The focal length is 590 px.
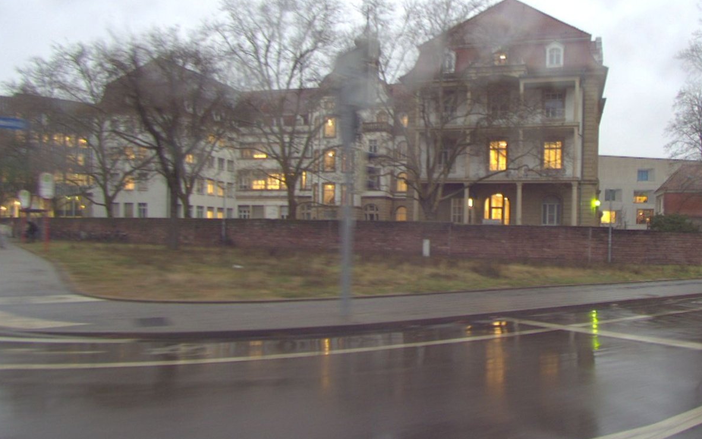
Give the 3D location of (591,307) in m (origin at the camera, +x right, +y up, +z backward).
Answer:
(6.07, -2.12, -14.29)

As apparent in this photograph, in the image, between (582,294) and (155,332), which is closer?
(155,332)

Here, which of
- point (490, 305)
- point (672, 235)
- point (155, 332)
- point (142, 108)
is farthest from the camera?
point (672, 235)

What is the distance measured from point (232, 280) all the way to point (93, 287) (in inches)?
118

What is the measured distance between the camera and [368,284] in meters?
15.9

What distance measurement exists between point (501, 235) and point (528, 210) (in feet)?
43.1

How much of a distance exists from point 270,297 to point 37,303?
440cm

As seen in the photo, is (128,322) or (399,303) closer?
(128,322)

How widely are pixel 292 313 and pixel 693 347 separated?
22.6 ft

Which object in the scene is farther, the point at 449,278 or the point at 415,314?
the point at 449,278

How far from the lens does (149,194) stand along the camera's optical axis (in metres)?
73.2

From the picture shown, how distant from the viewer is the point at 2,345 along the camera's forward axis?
27.6 ft

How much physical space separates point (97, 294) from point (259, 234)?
34.0 m

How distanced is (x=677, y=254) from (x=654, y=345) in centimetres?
3193

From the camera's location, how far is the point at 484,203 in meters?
51.8

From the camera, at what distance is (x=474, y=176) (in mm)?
49163

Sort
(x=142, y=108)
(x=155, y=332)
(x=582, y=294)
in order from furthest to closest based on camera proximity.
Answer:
(x=142, y=108), (x=582, y=294), (x=155, y=332)

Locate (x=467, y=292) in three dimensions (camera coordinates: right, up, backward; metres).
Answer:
(3.11, -1.87, -15.38)

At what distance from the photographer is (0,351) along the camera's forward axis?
8.09m

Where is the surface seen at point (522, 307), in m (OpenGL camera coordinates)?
(3.86, -1.92, -12.93)

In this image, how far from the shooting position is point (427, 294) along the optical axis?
1463 centimetres

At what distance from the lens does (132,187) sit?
74112 millimetres

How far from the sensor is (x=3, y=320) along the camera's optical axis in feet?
33.4
